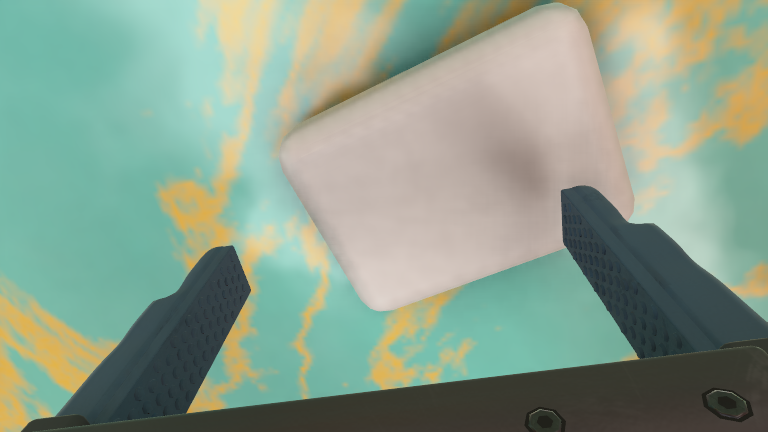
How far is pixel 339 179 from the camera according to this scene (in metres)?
0.16

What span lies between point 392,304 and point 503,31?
11.3 centimetres

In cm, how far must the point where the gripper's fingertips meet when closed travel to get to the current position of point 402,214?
2.0

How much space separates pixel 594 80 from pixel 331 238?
0.360 feet

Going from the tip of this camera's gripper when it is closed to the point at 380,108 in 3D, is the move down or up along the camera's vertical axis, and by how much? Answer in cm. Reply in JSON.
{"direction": "up", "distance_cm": 4.7}

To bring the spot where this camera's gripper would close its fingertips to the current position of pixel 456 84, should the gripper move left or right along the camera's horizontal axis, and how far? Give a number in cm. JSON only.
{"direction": "right", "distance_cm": 2.0}

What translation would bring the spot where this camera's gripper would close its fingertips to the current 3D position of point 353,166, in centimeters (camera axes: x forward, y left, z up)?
(1.0, 1.5, 2.7)

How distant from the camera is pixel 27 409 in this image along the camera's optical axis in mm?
274

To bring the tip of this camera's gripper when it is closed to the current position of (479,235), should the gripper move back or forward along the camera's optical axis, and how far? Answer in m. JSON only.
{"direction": "forward", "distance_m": 0.019}

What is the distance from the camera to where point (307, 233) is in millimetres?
209

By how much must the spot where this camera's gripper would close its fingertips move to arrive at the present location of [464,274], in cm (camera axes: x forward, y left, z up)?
(2.8, -2.9, -1.4)

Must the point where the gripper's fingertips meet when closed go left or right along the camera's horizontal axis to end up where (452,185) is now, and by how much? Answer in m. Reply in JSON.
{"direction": "right", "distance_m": 0.021}

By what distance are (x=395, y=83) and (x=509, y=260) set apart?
0.08m

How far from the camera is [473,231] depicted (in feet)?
0.56

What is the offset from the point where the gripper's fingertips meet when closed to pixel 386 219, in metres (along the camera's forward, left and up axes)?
(0.018, 0.003, 0.008)

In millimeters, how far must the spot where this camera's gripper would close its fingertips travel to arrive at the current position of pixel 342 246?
33

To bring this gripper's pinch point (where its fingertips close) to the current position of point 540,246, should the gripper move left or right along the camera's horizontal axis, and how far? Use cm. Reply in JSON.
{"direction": "right", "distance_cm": 5.7}

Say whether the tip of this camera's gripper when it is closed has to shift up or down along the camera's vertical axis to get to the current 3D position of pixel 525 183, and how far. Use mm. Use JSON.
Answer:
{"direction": "up", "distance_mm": 21}

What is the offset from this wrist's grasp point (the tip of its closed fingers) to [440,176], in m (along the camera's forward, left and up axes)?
(0.009, -0.017, 0.024)

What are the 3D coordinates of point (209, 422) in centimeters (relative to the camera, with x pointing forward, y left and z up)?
(6.6, 2.6, -3.1)
